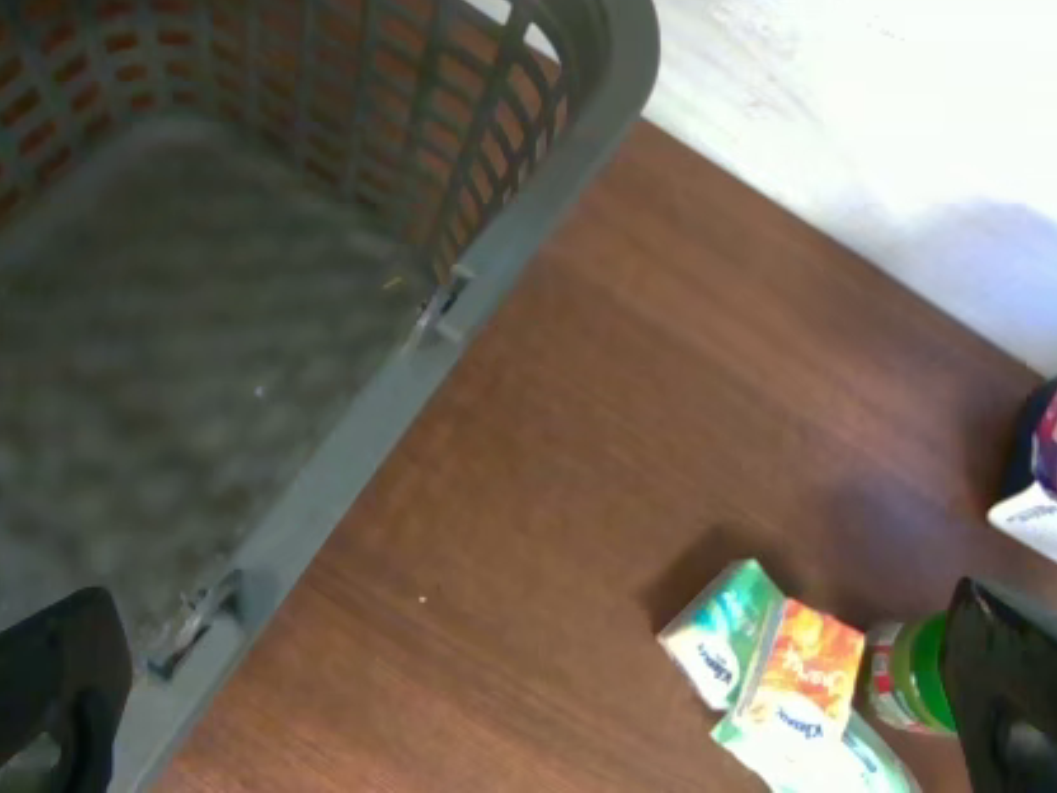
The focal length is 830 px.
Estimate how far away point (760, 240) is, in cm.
62.8
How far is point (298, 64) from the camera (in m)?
0.43
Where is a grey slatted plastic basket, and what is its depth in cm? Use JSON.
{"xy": [174, 130], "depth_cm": 50.3}
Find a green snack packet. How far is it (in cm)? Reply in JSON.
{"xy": [710, 639], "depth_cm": 47.3}
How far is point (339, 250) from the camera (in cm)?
50.5
